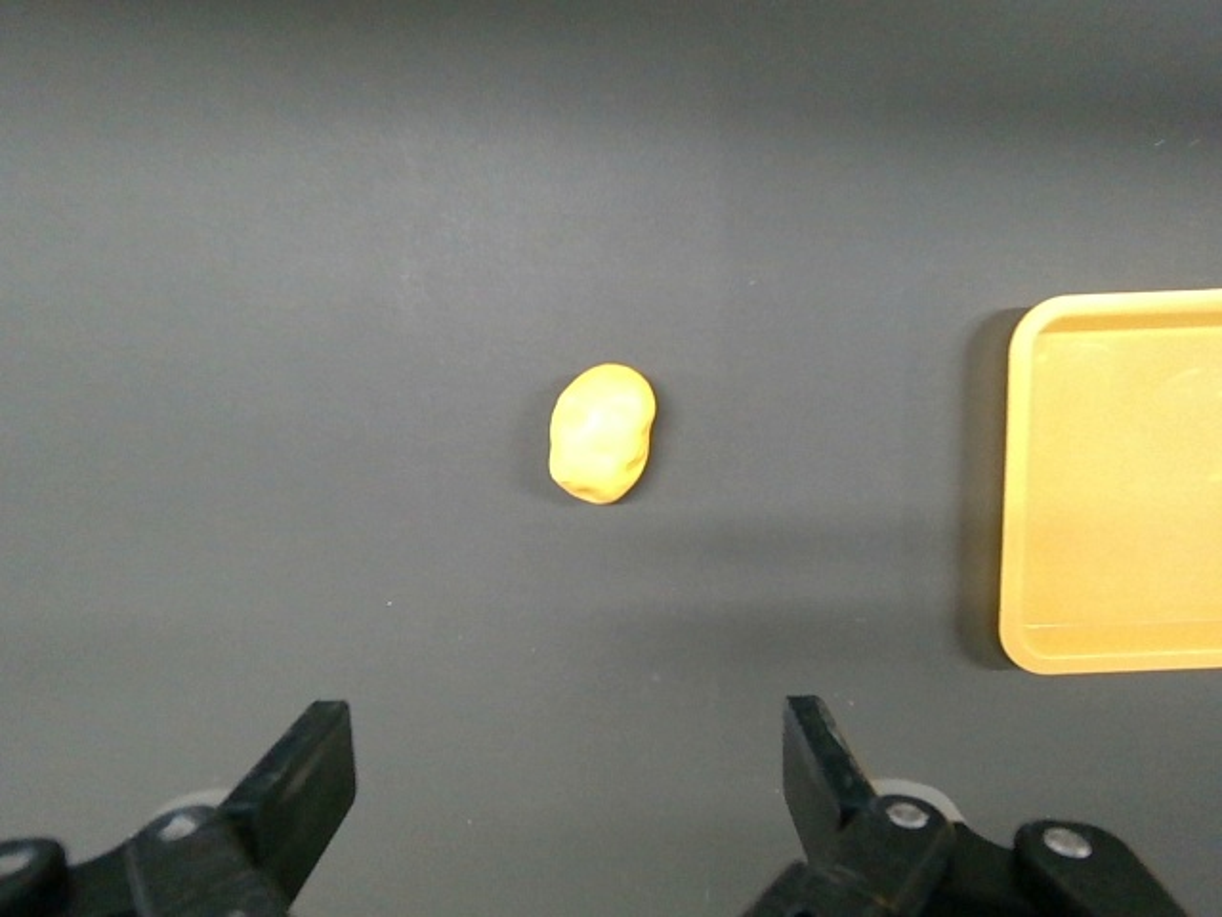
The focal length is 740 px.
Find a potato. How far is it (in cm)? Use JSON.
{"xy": [602, 432], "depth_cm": 46.9}
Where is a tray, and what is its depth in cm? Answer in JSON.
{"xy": [1119, 480], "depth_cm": 52.4}
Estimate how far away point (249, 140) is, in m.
0.49
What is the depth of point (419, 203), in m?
0.50
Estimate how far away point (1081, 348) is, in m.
0.51
